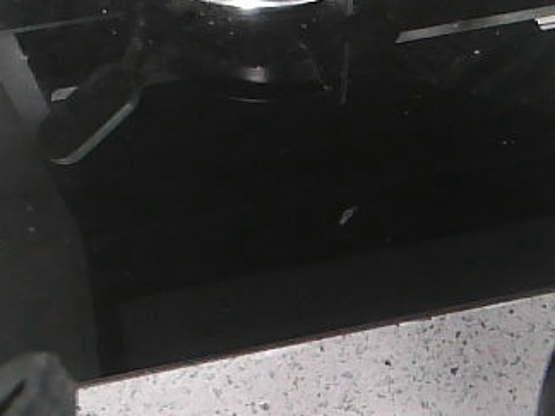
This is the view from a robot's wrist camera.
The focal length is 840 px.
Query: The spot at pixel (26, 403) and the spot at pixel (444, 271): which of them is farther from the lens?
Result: The spot at pixel (444, 271).
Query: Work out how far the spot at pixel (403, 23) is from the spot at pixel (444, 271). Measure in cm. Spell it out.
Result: Twelve centimetres.
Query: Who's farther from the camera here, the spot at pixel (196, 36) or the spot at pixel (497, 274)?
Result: The spot at pixel (196, 36).
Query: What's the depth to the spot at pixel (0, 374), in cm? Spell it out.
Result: Ten centimetres.
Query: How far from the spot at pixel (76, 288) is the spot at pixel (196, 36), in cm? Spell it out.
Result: Twelve centimetres.
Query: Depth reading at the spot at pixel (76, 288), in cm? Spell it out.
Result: Thirty-two centimetres.
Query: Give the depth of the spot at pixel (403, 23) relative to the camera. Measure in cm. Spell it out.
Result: Thirty-eight centimetres.
